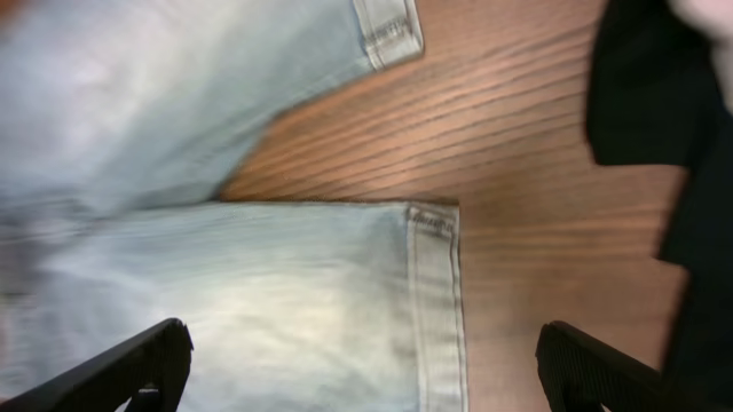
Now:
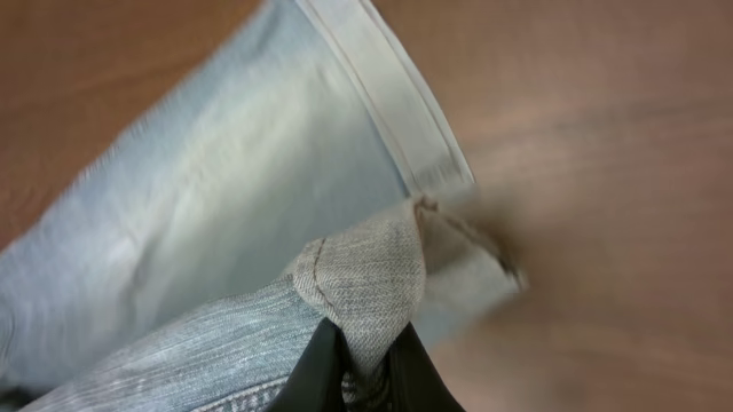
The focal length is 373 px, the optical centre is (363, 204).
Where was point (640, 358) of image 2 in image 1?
[511, 245]
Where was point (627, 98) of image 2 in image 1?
[490, 46]
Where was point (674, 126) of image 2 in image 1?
[524, 66]
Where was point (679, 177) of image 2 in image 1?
[530, 106]
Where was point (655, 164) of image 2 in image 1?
[513, 97]
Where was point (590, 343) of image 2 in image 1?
[478, 240]
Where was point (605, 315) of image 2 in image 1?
[486, 217]
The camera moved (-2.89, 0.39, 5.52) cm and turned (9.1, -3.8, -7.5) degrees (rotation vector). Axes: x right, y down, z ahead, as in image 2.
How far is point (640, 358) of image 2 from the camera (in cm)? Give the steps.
Match in image 1: (511, 245)
Lens distortion: small
Corrected for the turn = (511, 245) rotated by (-9.1, 3.8, 7.5) degrees = (535, 331)
Parallax in x = 535 − 640 = -105 px
Pixels from centre = 535 − 363 = 172 px
Depth = (focal length × move right − pixels from centre × move ahead) ÷ parallax = (373 × (-2.89) − 172 × 5.52) ÷ (-105) = (-1077.97 − 949.44) ÷ (-105) = -2027.41 ÷ (-105) = 19.3 cm
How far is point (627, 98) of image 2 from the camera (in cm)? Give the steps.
Match in image 1: (490, 46)
Lens distortion: small
Corrected for the turn = (490, 46) rotated by (-9.1, 3.8, 7.5) degrees = (527, 127)
Parallax in x = 527 − 627 = -100 px
Pixels from centre = 527 − 363 = 164 px
Depth = (focal length × move right − pixels from centre × move ahead) ÷ parallax = (373 × (-2.89) − 164 × 5.52) ÷ (-100) = (-1077.97 − 905.28) ÷ (-100) = -1983.25 ÷ (-100) = 19.8 cm
